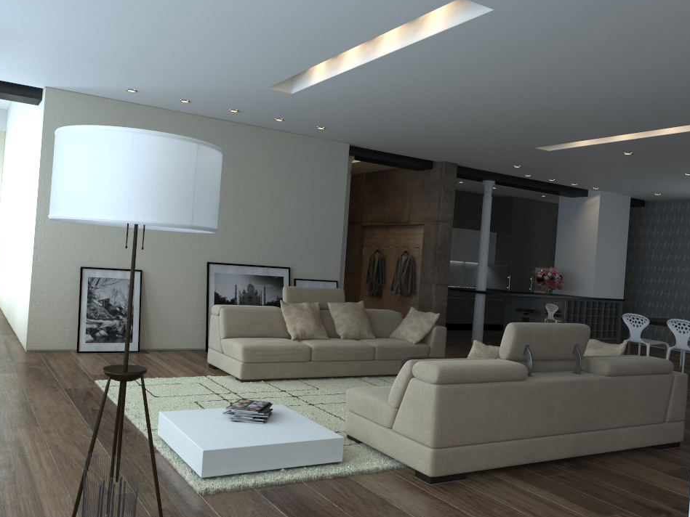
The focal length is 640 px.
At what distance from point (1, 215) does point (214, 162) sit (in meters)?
12.3

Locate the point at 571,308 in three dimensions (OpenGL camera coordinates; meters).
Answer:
(4.28, -0.96, -12.12)

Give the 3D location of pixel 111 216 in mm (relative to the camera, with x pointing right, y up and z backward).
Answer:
(-898, 161, -2497)

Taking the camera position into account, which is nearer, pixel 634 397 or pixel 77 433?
pixel 77 433

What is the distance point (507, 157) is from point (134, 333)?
18.9ft

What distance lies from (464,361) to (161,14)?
10.9 ft

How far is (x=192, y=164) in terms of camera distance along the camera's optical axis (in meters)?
2.63

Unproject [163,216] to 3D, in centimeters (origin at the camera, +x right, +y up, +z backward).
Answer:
(-72, 16, -256)

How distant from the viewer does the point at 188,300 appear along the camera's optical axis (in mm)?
8246

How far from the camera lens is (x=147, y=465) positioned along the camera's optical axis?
3.76 meters

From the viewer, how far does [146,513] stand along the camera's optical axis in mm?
3097

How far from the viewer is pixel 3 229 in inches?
483

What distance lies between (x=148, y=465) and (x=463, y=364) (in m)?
1.96

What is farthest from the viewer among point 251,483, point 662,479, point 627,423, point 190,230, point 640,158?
point 640,158

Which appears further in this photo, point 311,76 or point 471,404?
point 311,76

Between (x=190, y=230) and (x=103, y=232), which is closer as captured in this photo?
(x=190, y=230)

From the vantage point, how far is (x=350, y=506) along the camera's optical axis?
3355 mm

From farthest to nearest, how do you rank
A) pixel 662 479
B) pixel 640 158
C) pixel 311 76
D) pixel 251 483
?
pixel 640 158 → pixel 311 76 → pixel 662 479 → pixel 251 483

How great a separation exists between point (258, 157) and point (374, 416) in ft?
17.0

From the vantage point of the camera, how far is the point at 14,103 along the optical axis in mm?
11776

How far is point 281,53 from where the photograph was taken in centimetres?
548

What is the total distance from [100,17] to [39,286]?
360 cm

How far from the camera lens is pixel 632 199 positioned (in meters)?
13.2
